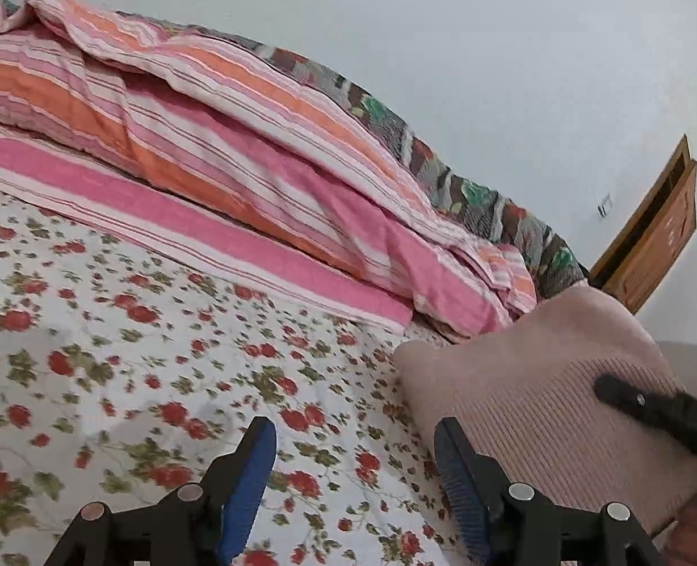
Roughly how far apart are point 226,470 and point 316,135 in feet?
1.35

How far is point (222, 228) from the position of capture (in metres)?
0.40

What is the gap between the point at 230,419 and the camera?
0.669 feet

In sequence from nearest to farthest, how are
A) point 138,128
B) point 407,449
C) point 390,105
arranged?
point 407,449, point 138,128, point 390,105

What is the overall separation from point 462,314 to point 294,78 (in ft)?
1.57

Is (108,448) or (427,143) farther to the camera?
(427,143)

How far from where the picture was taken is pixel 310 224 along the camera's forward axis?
45.1cm

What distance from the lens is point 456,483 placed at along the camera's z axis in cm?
8.5

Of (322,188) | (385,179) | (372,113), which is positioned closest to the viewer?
(322,188)

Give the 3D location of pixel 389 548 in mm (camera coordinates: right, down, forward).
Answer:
(25, 165, 172)

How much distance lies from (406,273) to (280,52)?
0.42 metres

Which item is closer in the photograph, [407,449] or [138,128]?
[407,449]

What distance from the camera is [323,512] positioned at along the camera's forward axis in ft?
0.57

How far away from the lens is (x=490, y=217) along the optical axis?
0.71m

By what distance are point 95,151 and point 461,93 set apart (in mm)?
704

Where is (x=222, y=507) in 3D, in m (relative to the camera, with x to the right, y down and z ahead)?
(-0.030, 0.050, 0.064)

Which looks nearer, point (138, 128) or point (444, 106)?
point (138, 128)

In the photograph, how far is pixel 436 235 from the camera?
0.55 metres

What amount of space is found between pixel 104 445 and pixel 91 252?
0.625ft

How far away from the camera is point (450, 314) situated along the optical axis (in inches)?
23.00

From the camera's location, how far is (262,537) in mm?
137

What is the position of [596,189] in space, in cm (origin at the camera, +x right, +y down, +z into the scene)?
(95.2, -40.4, 107.5)

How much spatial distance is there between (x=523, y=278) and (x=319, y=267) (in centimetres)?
46.3
